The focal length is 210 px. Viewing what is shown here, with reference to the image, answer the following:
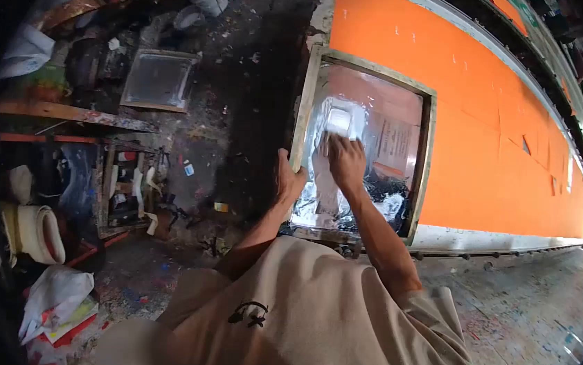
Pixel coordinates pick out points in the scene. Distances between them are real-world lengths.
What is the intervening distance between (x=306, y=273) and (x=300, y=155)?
0.33 meters

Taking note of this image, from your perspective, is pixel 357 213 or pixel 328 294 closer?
pixel 328 294

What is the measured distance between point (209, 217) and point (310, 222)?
1.03 meters

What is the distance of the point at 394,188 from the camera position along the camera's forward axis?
64.0 centimetres

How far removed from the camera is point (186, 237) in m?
1.33

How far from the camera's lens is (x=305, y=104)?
540mm

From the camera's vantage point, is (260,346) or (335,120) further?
(335,120)

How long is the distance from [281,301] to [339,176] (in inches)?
13.52

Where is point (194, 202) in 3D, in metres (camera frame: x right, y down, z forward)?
(-0.686, 0.133, 1.394)

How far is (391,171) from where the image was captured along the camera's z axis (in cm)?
63.3

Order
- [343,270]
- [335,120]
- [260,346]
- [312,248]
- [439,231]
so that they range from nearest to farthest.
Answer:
[260,346]
[343,270]
[312,248]
[335,120]
[439,231]

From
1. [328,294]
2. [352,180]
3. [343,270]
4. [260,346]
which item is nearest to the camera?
[260,346]

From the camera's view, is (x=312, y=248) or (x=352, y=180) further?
(x=352, y=180)

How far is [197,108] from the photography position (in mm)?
1349

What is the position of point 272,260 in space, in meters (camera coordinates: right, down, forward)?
(-0.034, 0.133, 0.348)

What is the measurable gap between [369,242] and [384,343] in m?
0.27

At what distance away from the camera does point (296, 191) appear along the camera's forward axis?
0.53m

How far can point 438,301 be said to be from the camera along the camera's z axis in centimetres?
24.2

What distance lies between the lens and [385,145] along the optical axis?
0.62 metres

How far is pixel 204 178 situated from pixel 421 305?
4.654 ft

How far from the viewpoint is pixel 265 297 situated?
0.24 meters

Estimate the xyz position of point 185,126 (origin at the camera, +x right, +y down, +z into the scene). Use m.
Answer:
(-0.763, -0.406, 1.356)

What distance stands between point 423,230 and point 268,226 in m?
0.58
